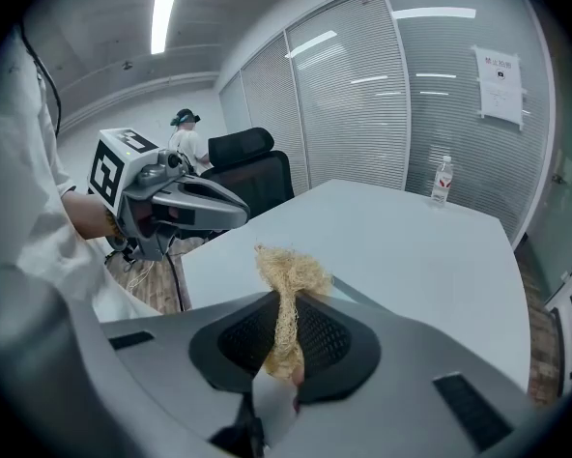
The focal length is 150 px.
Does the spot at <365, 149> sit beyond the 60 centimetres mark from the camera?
Yes
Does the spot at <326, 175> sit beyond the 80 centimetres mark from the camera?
Yes
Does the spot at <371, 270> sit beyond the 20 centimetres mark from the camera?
Yes
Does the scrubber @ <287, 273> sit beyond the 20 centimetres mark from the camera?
No
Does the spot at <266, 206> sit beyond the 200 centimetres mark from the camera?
No
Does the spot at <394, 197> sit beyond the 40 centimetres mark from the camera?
Yes
